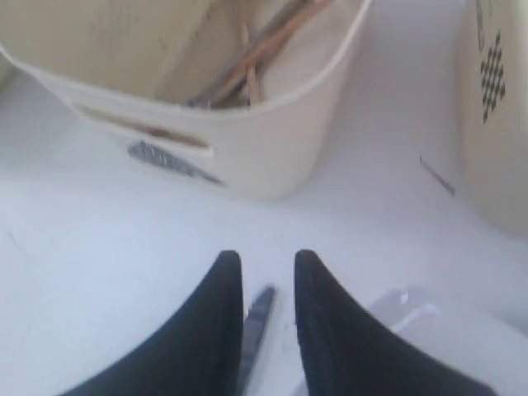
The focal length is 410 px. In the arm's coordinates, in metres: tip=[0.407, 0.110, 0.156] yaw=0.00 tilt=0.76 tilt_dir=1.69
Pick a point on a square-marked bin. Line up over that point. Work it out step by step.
Square-marked bin: at (498, 148)
Spot straight below the gripper: (284, 326)
Offset right in the image ≈ 0.121 m
Offset up in the image ≈ 0.092 m
Image right, in the arm's axes = (cos(yaw), sin(yaw)) = (cos(0.00), sin(0.00)) = (1.000, 0.000)
Image up, in the arm's axes = (-sin(yaw), cos(yaw)) = (0.000, 1.000)
Move = offset right · image right + offset up · image up = 0.121 · (1.000, 0.000) + 0.092 · (0.000, 1.000) = (0.121, 0.092) m
Goal = tip + move = (0.407, 0.110) + (0.121, 0.092) = (0.528, 0.202) m
Distance to move = √(0.121² + 0.092²) = 0.152 m
Lined up before moving (within 0.02 m)? 0.152 ≥ 0.02, so no
